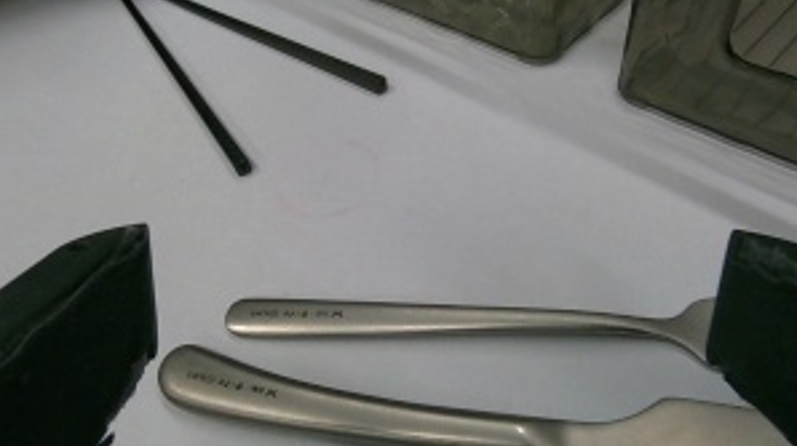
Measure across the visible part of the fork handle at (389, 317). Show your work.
Actual size ≈ 12.4 cm
Opposite edges: (225, 317), (651, 317)
Size in pixels = 651 − 225 = 426 px
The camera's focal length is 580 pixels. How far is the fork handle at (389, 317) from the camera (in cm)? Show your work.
Depth = focal length × actual size / size in pixels = 580 × 12.4 / 426 = 16.9 cm
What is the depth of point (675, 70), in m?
0.196
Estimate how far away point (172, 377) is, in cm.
16.6
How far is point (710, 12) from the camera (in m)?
0.176
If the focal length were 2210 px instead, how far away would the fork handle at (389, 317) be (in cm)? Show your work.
Depth = focal length × actual size / size in pixels = 2210 × 12.4 / 426 = 64.3 cm
